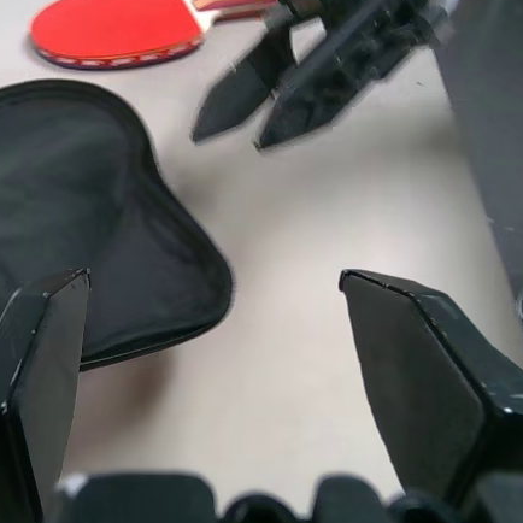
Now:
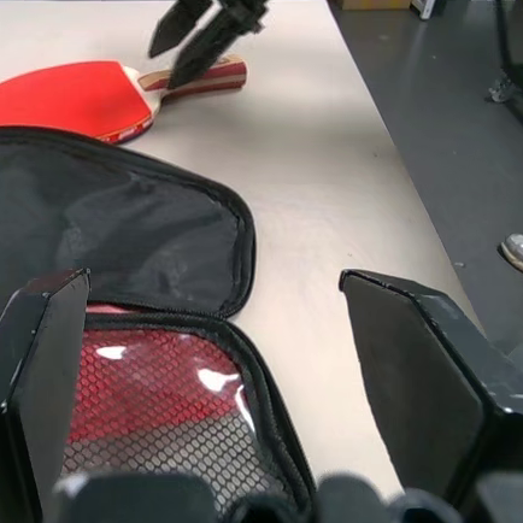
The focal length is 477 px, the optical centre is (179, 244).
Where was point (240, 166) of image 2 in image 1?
hidden
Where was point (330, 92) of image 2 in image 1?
hidden
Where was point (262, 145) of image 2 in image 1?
hidden
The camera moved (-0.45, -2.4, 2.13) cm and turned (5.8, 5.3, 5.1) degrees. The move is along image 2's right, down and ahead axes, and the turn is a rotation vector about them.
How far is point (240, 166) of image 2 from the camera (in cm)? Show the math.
In image 1: hidden, so can't triangulate
Estimated depth ≈ 35.1 cm
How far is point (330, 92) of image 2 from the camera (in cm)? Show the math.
In image 1: hidden, so can't triangulate
Estimated depth ≈ 43.9 cm
